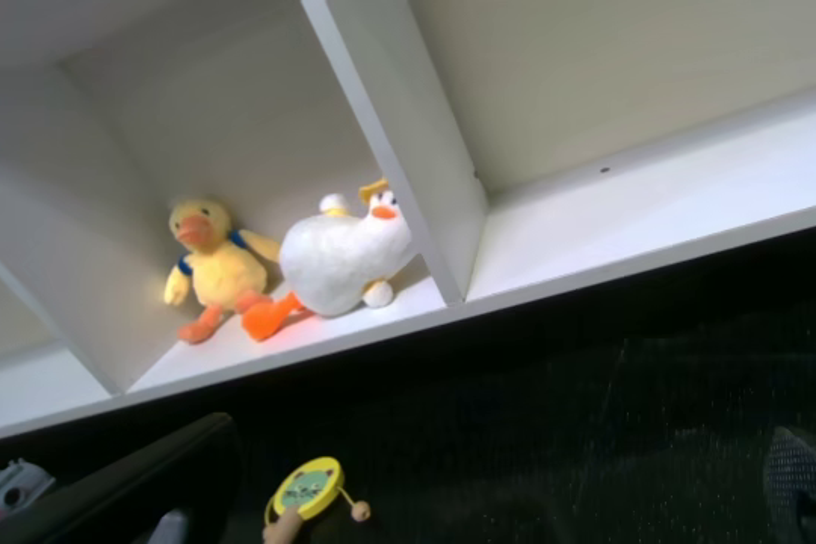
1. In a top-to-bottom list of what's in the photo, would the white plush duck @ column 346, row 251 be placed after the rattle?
no
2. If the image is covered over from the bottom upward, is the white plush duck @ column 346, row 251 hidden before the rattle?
no
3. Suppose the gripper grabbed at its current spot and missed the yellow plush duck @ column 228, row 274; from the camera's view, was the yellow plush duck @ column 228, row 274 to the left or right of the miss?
left
